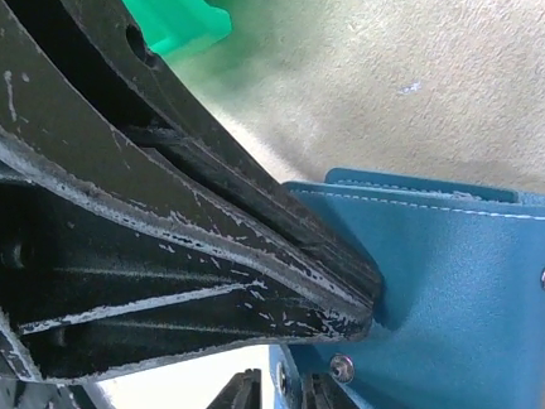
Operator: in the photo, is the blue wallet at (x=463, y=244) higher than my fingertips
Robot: Yes.
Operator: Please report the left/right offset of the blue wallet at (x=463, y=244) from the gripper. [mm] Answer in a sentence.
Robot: The off-center distance of the blue wallet at (x=463, y=244) from the gripper centerline is 41 millimeters to the right.
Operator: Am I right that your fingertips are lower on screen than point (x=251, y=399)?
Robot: No.
